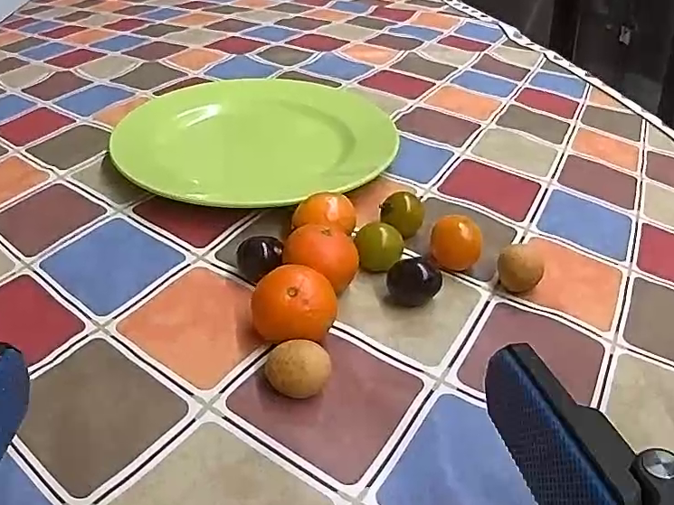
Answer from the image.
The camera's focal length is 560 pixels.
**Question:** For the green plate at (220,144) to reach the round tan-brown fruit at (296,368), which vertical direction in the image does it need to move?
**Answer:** Down

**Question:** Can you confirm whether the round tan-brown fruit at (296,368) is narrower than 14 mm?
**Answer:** Nope

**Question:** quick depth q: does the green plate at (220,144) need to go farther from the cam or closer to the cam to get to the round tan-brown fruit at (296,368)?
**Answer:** Closer

